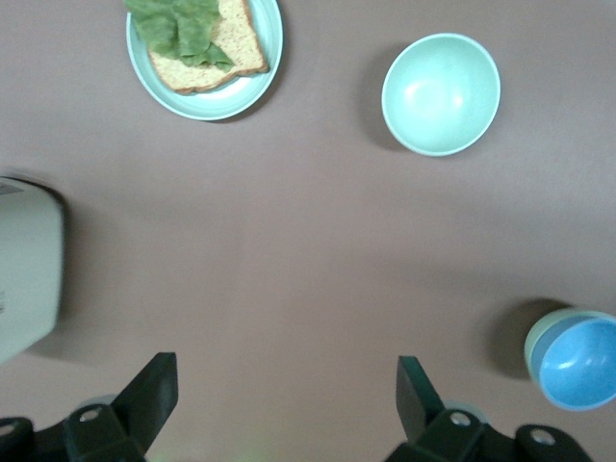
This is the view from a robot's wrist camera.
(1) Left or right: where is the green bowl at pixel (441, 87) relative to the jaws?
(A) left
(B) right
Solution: B
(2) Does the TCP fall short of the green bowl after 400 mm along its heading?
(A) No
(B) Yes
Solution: A
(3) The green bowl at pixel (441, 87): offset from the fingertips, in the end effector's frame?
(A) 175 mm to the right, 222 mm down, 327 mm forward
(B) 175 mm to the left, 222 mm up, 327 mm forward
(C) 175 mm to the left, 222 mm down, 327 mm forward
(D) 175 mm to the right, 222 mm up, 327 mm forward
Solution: D
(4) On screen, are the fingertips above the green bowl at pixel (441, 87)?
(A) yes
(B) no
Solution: B
